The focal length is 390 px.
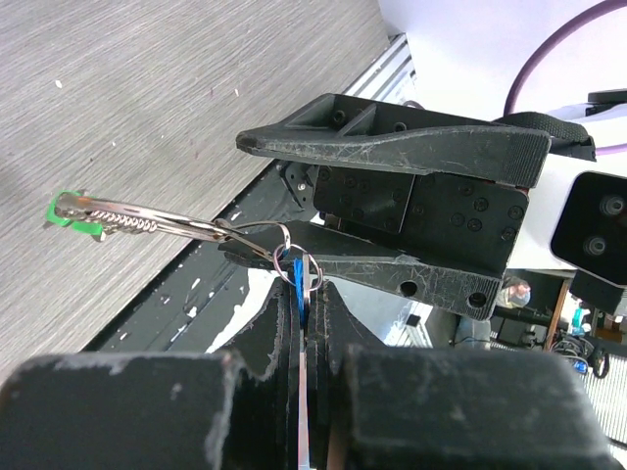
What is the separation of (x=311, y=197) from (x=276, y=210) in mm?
65

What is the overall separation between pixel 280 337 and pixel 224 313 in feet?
1.345

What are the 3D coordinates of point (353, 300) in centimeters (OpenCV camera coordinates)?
(6.9, 11.3, 69.0)

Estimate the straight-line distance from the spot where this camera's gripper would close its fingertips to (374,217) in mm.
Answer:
64

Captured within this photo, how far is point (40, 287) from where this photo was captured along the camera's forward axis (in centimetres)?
32.5

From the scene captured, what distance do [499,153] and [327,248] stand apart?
0.079 metres

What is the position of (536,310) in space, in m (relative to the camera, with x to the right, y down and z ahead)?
(1.862, 0.619, 3.200)

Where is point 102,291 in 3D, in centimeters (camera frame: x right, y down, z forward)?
(-20.2, 5.2, 36.4)

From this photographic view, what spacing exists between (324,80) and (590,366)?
143.07 inches

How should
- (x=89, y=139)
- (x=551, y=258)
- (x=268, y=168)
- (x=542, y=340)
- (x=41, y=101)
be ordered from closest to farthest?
(x=551, y=258) → (x=41, y=101) → (x=89, y=139) → (x=268, y=168) → (x=542, y=340)

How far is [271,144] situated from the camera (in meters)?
0.125

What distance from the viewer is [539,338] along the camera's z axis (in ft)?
10.488

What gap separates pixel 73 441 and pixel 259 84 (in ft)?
1.615

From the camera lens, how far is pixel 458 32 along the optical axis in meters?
0.650

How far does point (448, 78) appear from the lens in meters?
0.721

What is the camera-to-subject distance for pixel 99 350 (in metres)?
0.368

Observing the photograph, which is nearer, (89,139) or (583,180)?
(583,180)

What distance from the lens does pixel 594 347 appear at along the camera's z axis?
310.9cm

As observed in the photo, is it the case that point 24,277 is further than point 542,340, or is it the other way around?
point 542,340

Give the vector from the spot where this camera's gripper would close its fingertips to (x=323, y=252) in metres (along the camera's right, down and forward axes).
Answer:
(0.007, -0.012, 0.005)

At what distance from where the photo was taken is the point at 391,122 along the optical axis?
0.583 feet

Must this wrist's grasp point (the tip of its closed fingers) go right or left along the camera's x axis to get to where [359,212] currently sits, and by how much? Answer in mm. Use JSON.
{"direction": "right", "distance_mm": 26}

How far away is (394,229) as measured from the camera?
0.192 meters

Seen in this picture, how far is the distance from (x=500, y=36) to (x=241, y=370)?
0.738 meters

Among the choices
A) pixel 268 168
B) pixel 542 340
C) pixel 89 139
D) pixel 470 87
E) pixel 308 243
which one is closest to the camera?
pixel 308 243

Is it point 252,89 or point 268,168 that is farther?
point 268,168

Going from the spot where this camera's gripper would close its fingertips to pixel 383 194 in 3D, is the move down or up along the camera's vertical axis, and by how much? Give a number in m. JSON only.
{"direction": "up", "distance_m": 0.039}
